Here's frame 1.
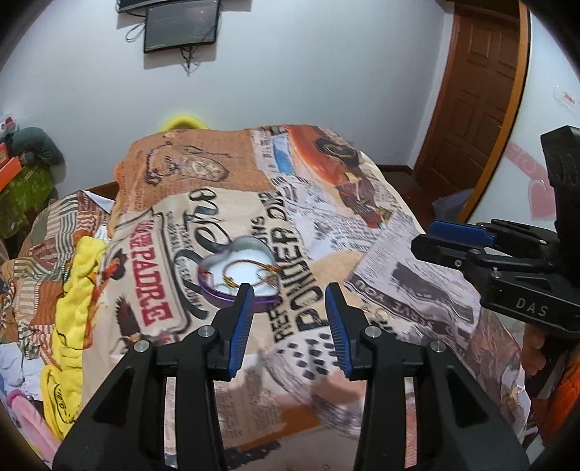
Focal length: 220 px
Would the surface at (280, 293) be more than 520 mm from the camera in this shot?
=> no
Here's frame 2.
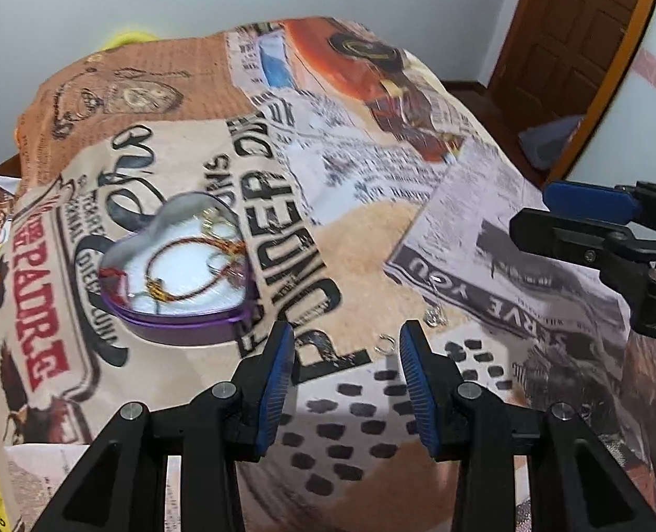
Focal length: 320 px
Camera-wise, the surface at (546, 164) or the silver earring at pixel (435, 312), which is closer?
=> Should be the silver earring at pixel (435, 312).
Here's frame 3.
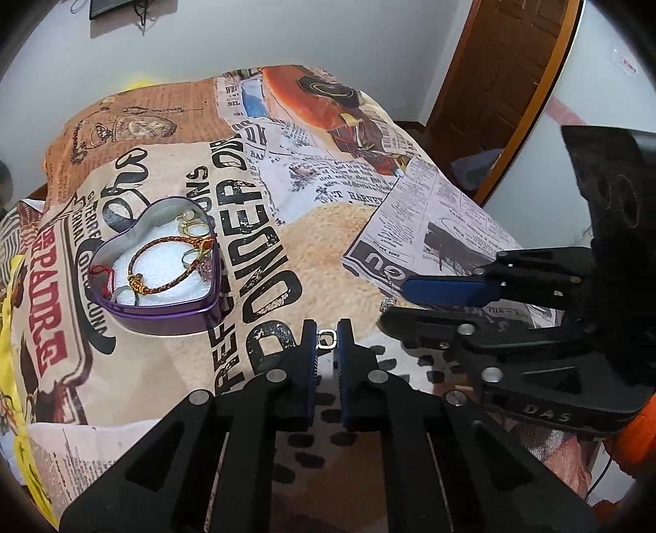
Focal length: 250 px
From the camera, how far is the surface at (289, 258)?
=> 160 mm, roughly.
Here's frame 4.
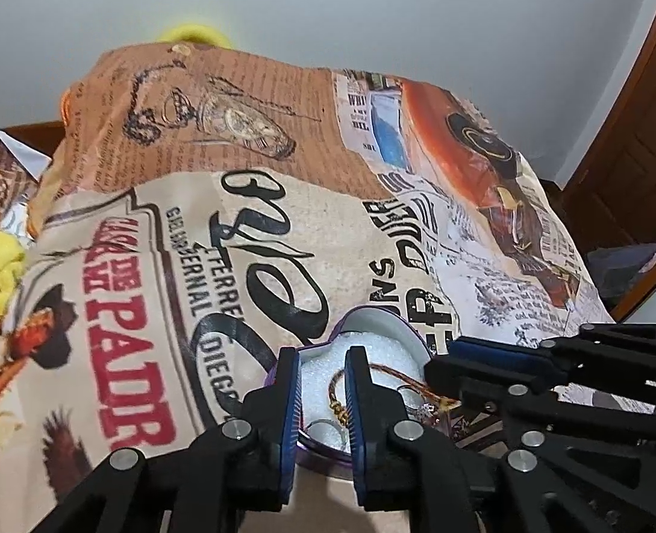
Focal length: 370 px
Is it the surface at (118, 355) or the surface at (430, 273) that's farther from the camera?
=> Probably the surface at (430, 273).
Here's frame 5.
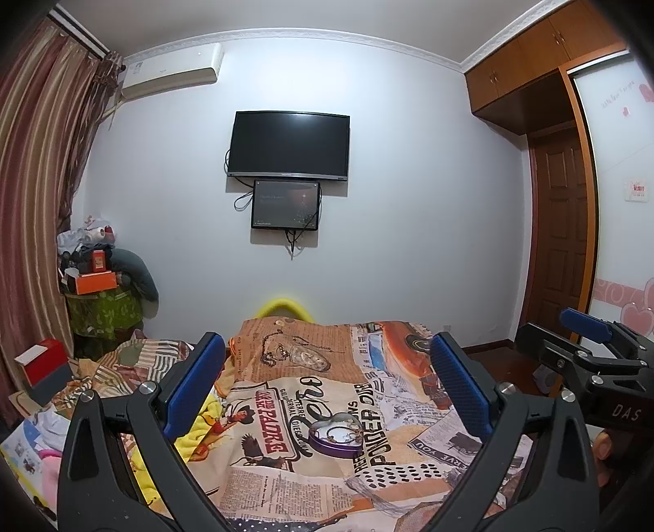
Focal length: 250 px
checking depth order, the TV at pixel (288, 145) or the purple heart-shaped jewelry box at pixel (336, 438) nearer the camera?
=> It looks like the purple heart-shaped jewelry box is nearer.
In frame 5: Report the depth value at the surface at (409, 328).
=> 948 mm from the camera.
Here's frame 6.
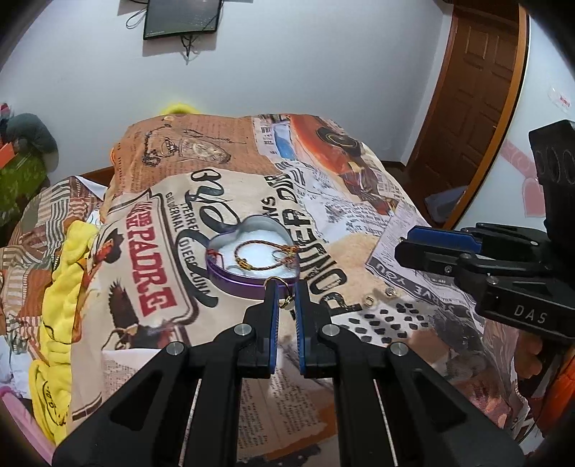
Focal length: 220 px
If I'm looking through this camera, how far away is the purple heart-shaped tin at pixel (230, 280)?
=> 204 mm, roughly.
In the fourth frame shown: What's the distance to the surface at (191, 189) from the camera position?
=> Around 310 mm.
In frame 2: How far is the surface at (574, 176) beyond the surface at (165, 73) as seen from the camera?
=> Looks like 504 mm.
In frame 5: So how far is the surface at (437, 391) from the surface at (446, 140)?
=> Approximately 1710 mm.
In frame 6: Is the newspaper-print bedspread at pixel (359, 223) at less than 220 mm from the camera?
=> no
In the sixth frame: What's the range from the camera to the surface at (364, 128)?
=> Depth: 1638 mm.
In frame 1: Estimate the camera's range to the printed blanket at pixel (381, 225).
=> About 427 mm from the camera.
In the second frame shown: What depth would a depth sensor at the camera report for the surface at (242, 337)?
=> Approximately 184 mm.
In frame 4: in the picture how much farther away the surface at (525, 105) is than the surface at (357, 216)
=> The surface at (525, 105) is farther by 1175 mm.
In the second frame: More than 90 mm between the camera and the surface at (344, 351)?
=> yes
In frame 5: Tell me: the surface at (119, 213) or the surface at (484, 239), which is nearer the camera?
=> The surface at (119, 213), by the look of it.
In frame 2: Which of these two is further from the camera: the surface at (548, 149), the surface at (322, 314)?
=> That's the surface at (548, 149).
